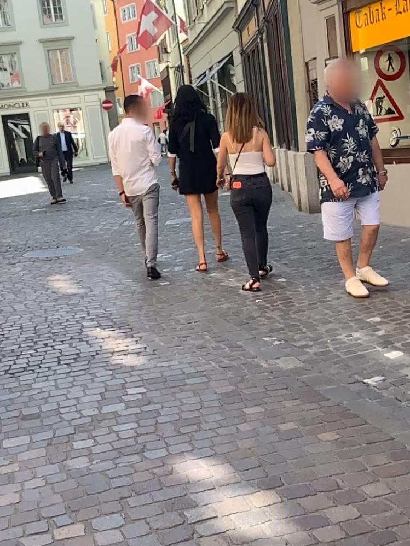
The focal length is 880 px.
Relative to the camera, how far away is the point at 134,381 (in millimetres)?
4800

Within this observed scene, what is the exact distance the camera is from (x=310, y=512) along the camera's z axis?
9.76ft

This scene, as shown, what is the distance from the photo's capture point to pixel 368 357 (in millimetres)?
4799

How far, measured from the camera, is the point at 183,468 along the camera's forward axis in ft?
11.4

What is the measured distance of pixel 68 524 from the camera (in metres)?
3.06

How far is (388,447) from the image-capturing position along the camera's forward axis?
350 centimetres

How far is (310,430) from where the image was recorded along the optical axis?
3788 millimetres

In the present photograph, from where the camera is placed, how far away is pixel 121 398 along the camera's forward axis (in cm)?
452
